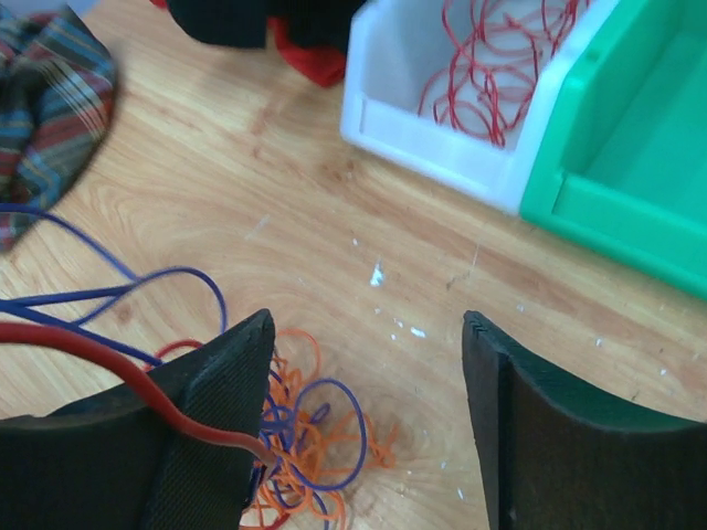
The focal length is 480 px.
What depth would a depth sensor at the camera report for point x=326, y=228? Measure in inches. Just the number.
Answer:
11.8
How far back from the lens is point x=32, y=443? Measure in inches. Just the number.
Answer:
1.9
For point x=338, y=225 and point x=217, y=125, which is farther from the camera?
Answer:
point x=217, y=125
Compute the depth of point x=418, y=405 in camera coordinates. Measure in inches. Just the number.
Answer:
9.2
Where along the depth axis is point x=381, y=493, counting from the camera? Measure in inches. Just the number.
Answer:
8.7
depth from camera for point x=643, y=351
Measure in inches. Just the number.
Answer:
8.3
